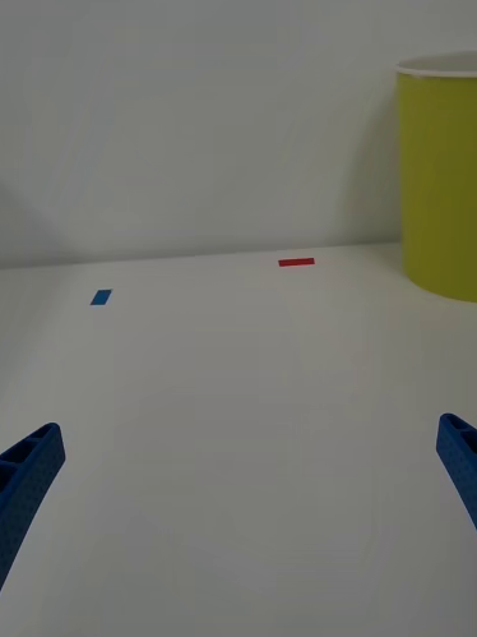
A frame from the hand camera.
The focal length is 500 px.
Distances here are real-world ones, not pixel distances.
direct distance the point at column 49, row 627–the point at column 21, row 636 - 15 mm
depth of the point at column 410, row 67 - 538 mm
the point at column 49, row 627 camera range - 289 mm
